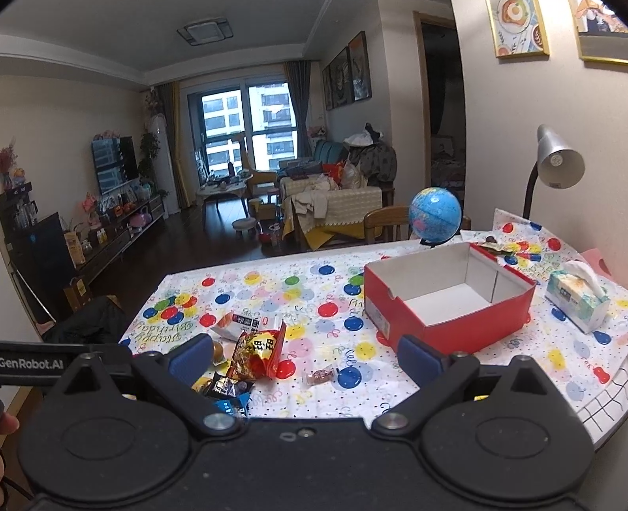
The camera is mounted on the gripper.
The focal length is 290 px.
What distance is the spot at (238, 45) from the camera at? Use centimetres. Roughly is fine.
Looks like 344 centimetres.
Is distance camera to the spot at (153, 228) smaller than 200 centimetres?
Nope
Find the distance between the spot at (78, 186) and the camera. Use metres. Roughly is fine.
That's 2.39 metres.
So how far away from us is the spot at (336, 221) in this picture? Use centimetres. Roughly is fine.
Roughly 229 centimetres.
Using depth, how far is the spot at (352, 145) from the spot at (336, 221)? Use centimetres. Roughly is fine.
The distance is about 66 centimetres.
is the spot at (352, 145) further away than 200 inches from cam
Nope
